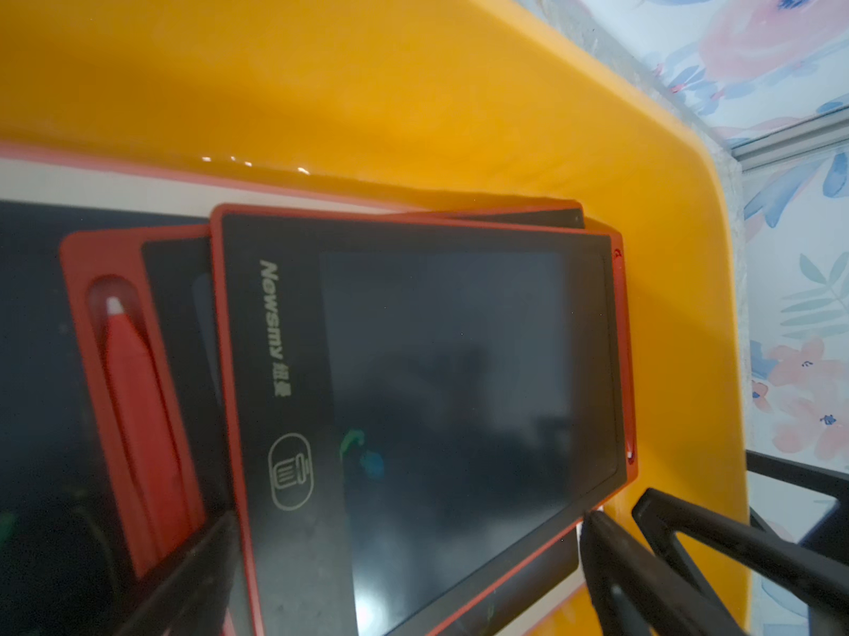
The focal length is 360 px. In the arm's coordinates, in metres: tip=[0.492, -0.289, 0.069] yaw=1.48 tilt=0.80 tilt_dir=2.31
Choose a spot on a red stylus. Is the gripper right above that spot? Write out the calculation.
Red stylus: at (137, 398)
Spot straight below the gripper: (361, 492)
Gap right in the picture ≈ -0.061 m
Gap up in the picture ≈ 0.034 m
Picture right, in the arm's axes = (cos(yaw), sin(yaw)) = (cos(1.48), sin(1.48)) = (0.091, 0.996)
Picture up, in the arm's axes = (-sin(yaw), cos(yaw)) = (-0.996, 0.091)
Move = gap right × picture right + gap up × picture up = -0.061 × (0.091, 0.996) + 0.034 × (-0.996, 0.091) = (-0.039, -0.058) m
Target = tip + move = (0.492, -0.289) + (-0.039, -0.058) = (0.453, -0.347) m
Length of the move = √((-0.039)² + (-0.058)²) = 0.070 m
Lined up (within 0.02 m)? 0.070 ≥ 0.02, so no
